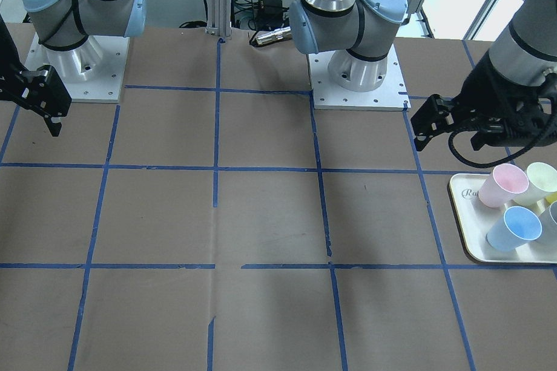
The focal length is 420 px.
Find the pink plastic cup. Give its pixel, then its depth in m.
(504, 183), 0.931 m
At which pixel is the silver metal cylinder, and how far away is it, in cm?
(280, 34), 117.5 cm
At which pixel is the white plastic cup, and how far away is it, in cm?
(543, 179), 93.5 cm
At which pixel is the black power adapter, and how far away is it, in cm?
(269, 10), 222.4 cm
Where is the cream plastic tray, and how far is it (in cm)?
(472, 219), 93.6 cm
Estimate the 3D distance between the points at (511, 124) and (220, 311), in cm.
56.6
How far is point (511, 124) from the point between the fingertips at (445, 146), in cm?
17.7
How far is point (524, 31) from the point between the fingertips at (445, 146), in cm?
22.8
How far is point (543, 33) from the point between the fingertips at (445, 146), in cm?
23.8
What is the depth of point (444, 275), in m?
0.864
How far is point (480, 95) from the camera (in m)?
0.507
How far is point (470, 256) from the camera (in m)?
0.887
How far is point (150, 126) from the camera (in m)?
1.031
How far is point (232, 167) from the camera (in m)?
0.973
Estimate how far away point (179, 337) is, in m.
0.777
